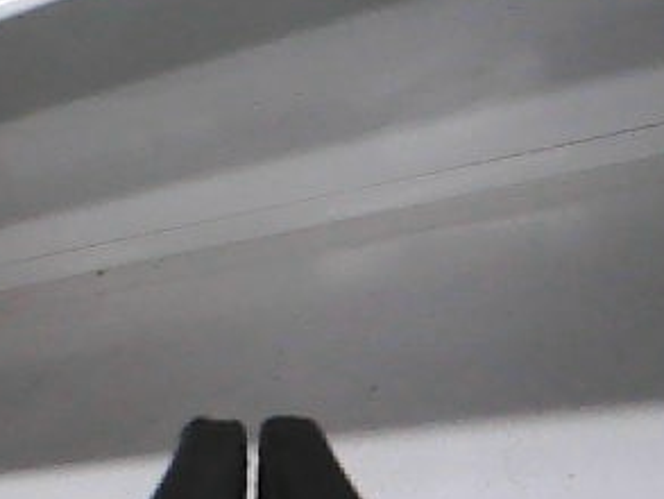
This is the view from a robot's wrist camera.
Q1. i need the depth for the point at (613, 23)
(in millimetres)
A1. 582 mm

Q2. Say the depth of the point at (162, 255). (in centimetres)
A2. 75.3 cm

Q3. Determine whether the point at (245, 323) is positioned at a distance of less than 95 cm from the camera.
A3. yes

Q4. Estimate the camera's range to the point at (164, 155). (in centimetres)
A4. 70.8 cm

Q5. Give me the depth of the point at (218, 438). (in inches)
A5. 4.3 in

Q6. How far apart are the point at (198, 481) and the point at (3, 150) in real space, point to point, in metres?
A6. 0.682 m

